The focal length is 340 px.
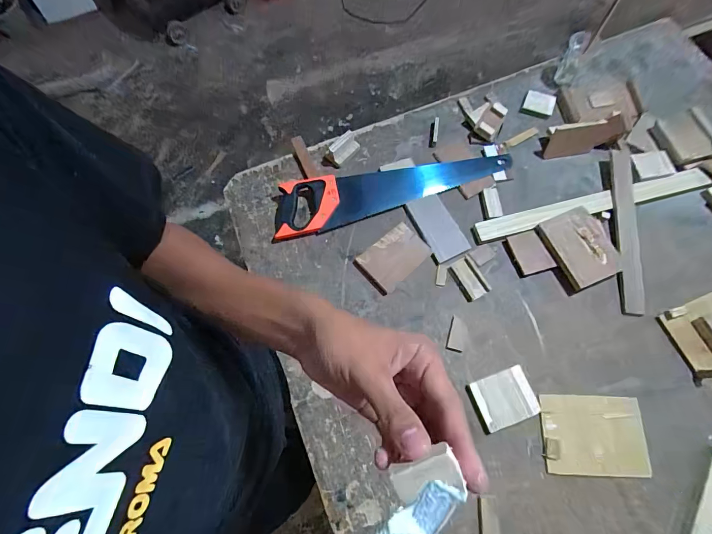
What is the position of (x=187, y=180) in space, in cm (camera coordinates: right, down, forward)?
(-87.9, -45.0, 176.7)

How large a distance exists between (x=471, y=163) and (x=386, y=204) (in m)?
0.211

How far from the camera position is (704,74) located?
813mm

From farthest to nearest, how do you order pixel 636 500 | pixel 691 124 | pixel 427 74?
pixel 427 74 > pixel 691 124 > pixel 636 500

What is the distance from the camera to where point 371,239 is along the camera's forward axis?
71.7 centimetres

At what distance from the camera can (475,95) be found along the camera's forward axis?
0.822 m

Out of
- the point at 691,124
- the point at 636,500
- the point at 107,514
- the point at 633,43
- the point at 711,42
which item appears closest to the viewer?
the point at 107,514

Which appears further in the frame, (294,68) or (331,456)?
(294,68)

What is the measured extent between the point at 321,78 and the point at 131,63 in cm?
123.7

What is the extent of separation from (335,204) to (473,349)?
0.395 metres

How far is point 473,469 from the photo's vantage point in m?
0.186

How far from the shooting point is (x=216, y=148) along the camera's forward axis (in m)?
2.003

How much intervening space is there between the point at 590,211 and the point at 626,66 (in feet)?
1.385

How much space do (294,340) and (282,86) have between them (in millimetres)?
2153

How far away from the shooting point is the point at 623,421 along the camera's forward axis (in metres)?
0.598

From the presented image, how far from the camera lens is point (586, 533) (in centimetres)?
55.5

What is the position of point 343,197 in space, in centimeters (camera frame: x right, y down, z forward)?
(-2.8, -15.1, 74.1)

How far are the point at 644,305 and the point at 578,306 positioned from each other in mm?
125

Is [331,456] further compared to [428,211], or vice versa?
[428,211]

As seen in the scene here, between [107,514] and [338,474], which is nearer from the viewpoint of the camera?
[107,514]

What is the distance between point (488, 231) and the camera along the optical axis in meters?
0.700

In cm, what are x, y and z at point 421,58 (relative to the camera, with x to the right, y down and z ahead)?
(36.6, -116.2, 189.2)

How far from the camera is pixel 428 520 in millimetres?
157
